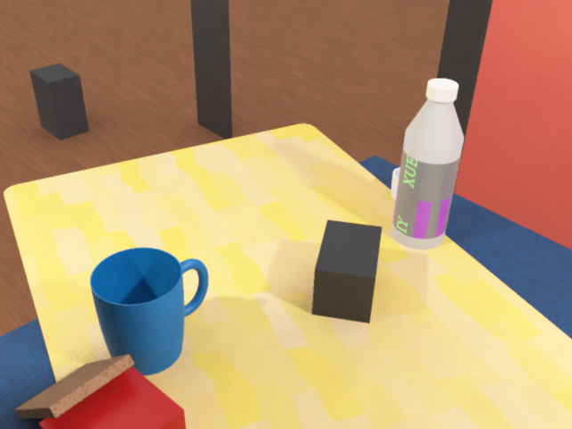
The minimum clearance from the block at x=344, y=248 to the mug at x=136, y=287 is 10 cm.
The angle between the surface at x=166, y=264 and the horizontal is 89°.
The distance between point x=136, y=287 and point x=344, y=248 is 20 cm.
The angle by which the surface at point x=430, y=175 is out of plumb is 0°.
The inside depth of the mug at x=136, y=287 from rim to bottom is 8 cm.
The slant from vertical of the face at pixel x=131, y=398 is 90°.
